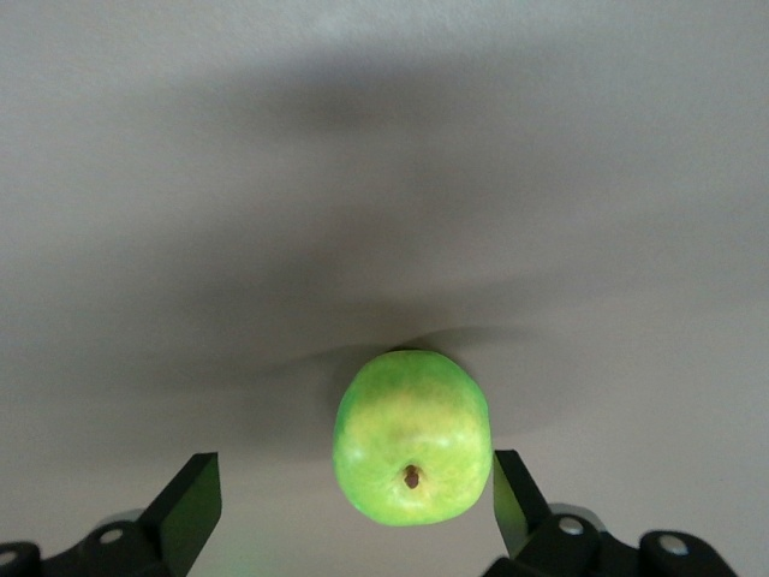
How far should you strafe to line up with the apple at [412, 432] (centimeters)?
Right: 2.2 centimeters

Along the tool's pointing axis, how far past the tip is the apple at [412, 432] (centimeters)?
3.6 centimeters

